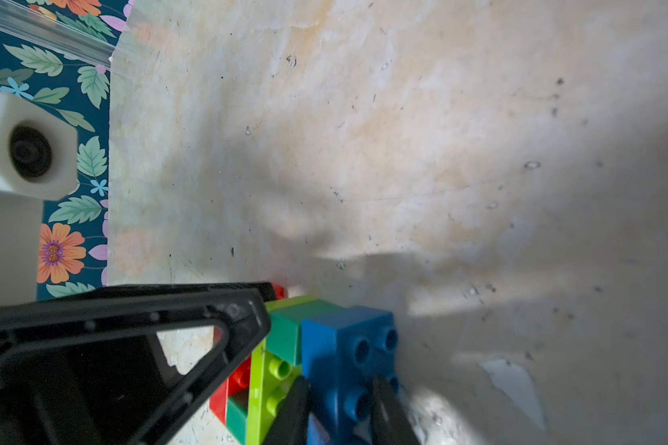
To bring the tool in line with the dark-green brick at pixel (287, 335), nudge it left.
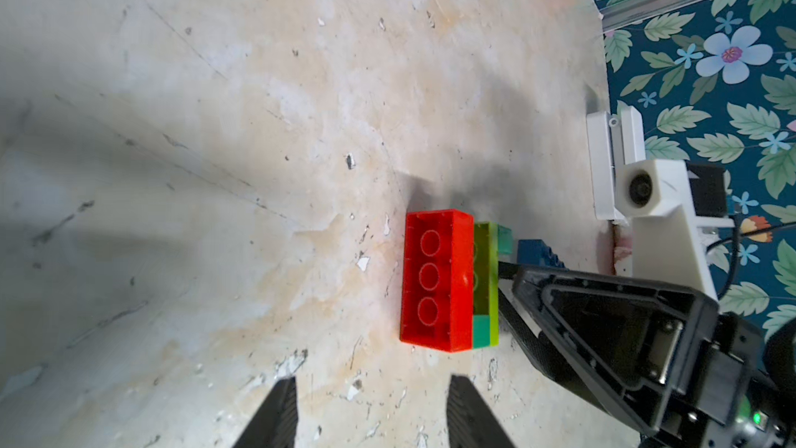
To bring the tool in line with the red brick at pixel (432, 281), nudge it right.
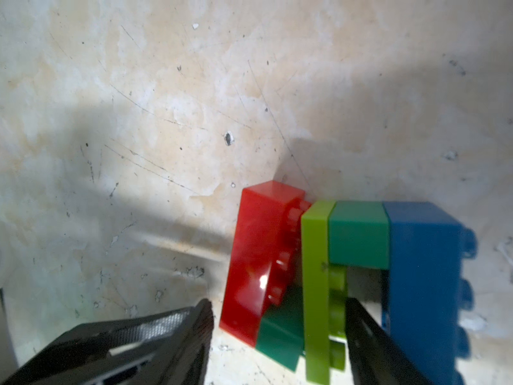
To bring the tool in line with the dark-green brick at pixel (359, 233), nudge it right.
